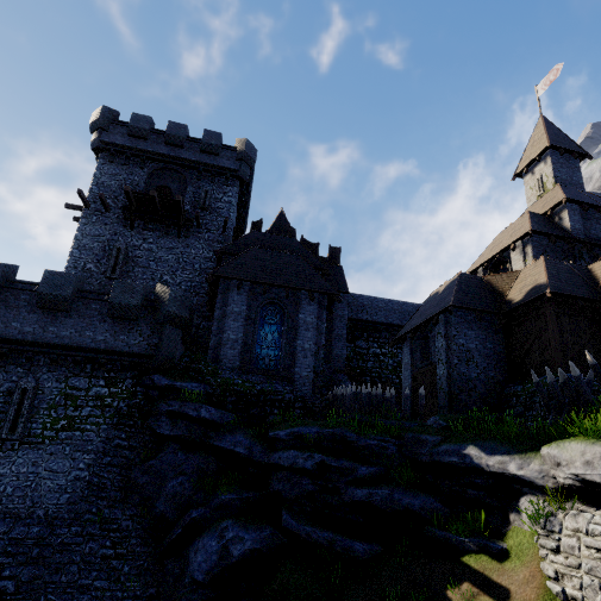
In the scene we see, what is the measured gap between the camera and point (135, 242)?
26.6m

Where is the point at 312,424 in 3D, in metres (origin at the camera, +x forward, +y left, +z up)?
(15.31, -0.51, -5.11)

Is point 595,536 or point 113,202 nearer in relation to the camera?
point 595,536

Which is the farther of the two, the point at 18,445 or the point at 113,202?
the point at 113,202

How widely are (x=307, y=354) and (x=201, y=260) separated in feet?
38.0

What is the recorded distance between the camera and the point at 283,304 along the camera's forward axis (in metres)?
20.9

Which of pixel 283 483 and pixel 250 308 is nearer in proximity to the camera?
pixel 283 483

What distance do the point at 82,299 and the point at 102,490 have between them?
8763 mm

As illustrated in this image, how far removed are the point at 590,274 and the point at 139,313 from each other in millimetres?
23248

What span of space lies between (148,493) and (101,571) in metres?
3.16

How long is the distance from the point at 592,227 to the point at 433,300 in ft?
39.6

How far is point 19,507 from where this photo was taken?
15.5 meters

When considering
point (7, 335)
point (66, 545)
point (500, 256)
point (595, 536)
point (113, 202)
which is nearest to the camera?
point (595, 536)

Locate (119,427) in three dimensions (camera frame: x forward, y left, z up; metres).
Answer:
(17.11, 8.11, -5.77)

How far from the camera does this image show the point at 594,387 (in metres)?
15.1

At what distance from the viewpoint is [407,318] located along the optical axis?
36.0 m

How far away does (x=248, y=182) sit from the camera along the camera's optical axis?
1276 inches

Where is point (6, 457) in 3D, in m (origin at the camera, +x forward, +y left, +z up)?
(16.02, 12.27, -6.61)

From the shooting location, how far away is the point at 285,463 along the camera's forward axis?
1393 centimetres

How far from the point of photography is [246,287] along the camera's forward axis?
20649mm

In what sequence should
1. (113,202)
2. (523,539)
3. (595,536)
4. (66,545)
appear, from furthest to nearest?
(113,202)
(66,545)
(523,539)
(595,536)

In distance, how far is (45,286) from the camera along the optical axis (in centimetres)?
1801

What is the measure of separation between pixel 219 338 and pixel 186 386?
3233 mm
